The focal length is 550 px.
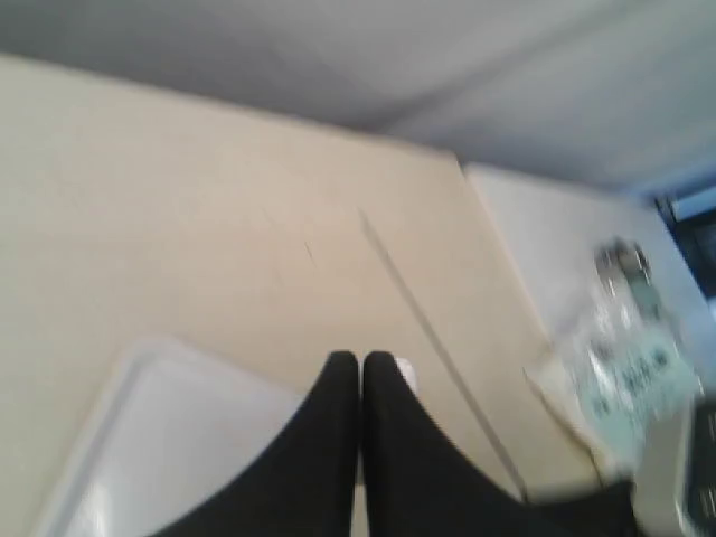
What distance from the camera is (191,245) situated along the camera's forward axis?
45.4 cm

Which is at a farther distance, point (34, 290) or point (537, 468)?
point (537, 468)

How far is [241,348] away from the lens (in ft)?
1.44

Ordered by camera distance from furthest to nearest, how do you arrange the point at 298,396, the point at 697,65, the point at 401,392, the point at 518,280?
the point at 697,65 → the point at 518,280 → the point at 298,396 → the point at 401,392

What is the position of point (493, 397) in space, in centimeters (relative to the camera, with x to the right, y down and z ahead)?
(16.6, 18.7, 66.9)

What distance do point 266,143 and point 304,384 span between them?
0.865ft

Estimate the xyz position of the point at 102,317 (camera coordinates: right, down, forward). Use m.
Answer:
(-0.170, 0.049, 0.372)

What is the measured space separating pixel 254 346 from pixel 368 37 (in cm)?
42.6

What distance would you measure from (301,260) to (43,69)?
26.7cm

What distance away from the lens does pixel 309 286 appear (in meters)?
0.53

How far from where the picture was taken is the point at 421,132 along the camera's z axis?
969 mm

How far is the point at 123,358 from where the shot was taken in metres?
0.37

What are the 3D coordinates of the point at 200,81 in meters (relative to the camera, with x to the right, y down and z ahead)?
(-0.190, -0.199, 0.678)

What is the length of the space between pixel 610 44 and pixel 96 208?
2.646ft

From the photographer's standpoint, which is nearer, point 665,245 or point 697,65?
point 697,65

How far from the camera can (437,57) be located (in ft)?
2.53

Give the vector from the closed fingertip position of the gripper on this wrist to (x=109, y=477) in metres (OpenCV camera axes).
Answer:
(-0.146, 0.105, 0.206)

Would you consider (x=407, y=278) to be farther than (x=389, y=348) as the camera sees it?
Yes

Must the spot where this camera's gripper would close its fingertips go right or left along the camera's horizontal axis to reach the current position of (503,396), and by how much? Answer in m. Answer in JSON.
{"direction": "right", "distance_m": 0.182}

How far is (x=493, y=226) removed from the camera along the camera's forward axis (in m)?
0.91

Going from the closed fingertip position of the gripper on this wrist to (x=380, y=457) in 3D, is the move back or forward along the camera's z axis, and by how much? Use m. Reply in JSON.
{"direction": "back", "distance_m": 0.042}

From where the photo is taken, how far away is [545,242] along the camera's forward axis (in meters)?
1.04

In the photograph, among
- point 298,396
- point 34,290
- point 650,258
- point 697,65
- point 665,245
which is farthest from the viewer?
point 665,245

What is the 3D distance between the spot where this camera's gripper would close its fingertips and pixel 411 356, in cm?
48.4

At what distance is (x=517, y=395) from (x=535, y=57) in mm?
500

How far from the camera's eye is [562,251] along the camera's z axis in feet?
3.57

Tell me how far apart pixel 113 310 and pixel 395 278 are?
335 millimetres
